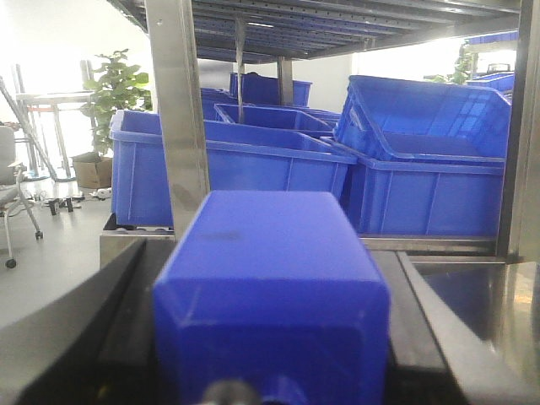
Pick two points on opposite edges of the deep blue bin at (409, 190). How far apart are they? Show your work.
Real span ≈ 14.9 cm
Edges: (403, 233), (414, 163)
Apparent span = √((414 − 403)² + (233 − 163)²) = 71 px
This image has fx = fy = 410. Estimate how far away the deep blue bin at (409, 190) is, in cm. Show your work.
Depth = focal length × real span ÷ apparent span = 410 × 14.9 ÷ 71 = 86.0 cm
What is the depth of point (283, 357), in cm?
7.1
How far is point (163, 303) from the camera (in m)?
0.071
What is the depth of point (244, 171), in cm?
79.5
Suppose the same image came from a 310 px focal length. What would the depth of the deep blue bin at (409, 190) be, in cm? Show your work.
Depth = focal length × real span ÷ apparent span = 310 × 14.9 ÷ 71 = 65.1 cm
